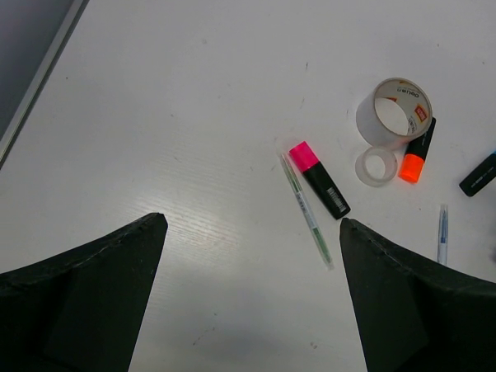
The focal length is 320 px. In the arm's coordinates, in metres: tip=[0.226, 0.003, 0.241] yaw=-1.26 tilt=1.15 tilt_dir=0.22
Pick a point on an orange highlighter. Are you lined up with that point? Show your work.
Orange highlighter: at (416, 153)
Where the gripper would land, going straight down: (219, 253)
Error right in the picture ≈ 0.252 m
Error up in the picture ≈ 0.132 m
Picture right, in the arm's axes = (cos(yaw), sin(yaw)) = (cos(-1.26), sin(-1.26)) = (0.306, -0.952)
Picture up, in the arm's axes = (-sin(yaw), cos(yaw)) = (0.952, 0.306)
Move = error right * picture right + error up * picture up = 0.252 * (0.306, -0.952) + 0.132 * (0.952, 0.306) = (0.203, -0.200) m
Target = tip + move = (0.226, 0.003) + (0.203, -0.200) = (0.429, -0.197) m
Distance to move = sqrt(0.203^2 + (-0.200)^2) = 0.285 m
Lined up (within 0.02 m)? 0.285 >= 0.02, so no
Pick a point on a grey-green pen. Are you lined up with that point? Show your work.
Grey-green pen: at (290, 173)
Where the gripper would land, going straight down: (219, 253)
Error right in the picture ≈ 0.081 m
Error up in the picture ≈ 0.097 m
Picture right, in the arm's axes = (cos(yaw), sin(yaw)) = (cos(-1.26), sin(-1.26)) = (0.306, -0.952)
Picture up, in the arm's axes = (-sin(yaw), cos(yaw)) = (0.952, 0.306)
Move = error right * picture right + error up * picture up = 0.081 * (0.306, -0.952) + 0.097 * (0.952, 0.306) = (0.117, -0.047) m
Target = tip + move = (0.226, 0.003) + (0.117, -0.047) = (0.343, -0.044) m
Distance to move = sqrt(0.117^2 + (-0.047)^2) = 0.126 m
Lined up (within 0.02 m)? 0.126 >= 0.02, so no
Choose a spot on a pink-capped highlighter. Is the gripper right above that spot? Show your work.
Pink-capped highlighter: at (305, 158)
Where the gripper would land, going straight down: (219, 253)
Error right in the picture ≈ 0.097 m
Error up in the picture ≈ 0.114 m
Picture right, in the arm's axes = (cos(yaw), sin(yaw)) = (cos(-1.26), sin(-1.26)) = (0.306, -0.952)
Picture up, in the arm's axes = (-sin(yaw), cos(yaw)) = (0.952, 0.306)
Move = error right * picture right + error up * picture up = 0.097 * (0.306, -0.952) + 0.114 * (0.952, 0.306) = (0.138, -0.057) m
Target = tip + move = (0.226, 0.003) + (0.138, -0.057) = (0.364, -0.054) m
Distance to move = sqrt(0.138^2 + (-0.057)^2) = 0.149 m
Lined up (within 0.02 m)? 0.149 >= 0.02, so no
